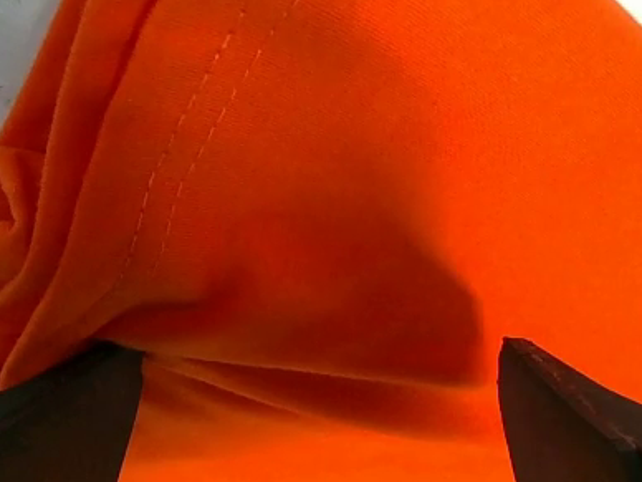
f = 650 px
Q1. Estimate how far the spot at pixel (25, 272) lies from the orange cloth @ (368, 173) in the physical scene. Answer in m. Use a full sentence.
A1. As the crow flies, the orange cloth @ (368, 173) to the spot at pixel (25, 272) is 0.067 m.

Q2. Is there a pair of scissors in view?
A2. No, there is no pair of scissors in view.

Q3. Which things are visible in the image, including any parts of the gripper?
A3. An orange cloth, two dark gripper fingers and a pale surface

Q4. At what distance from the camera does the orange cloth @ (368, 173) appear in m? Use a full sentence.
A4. The camera is separated from the orange cloth @ (368, 173) by 0.130 m.

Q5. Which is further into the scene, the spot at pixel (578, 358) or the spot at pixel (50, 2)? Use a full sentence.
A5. Of the spot at pixel (578, 358) and the spot at pixel (50, 2), the one with the larger depth is the spot at pixel (578, 358).

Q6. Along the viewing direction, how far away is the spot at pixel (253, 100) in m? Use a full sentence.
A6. Relative to the camera, the spot at pixel (253, 100) sits at a depth of 0.117 m.

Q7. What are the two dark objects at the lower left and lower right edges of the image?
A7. Gripper fingers

